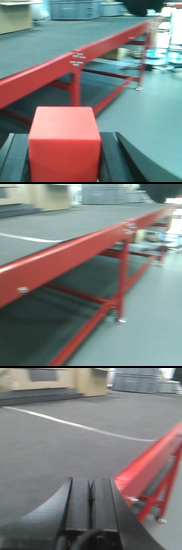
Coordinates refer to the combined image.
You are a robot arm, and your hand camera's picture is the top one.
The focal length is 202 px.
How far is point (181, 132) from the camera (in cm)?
196.0
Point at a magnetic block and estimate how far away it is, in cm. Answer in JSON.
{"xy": [64, 151], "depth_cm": 9.7}
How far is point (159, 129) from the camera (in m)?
2.028
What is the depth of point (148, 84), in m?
3.257
